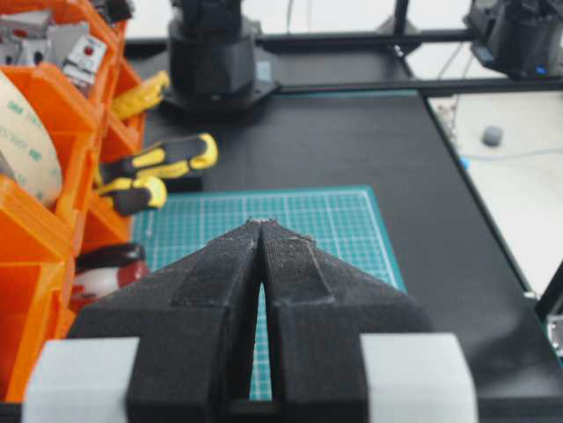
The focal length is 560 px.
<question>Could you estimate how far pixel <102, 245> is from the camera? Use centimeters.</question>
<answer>39.9</answer>
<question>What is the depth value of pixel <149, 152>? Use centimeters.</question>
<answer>43.3</answer>
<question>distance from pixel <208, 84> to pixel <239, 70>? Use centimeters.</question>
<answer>4.8</answer>
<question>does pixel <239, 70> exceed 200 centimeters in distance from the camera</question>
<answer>No</answer>
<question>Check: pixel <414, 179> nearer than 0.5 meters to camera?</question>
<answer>No</answer>
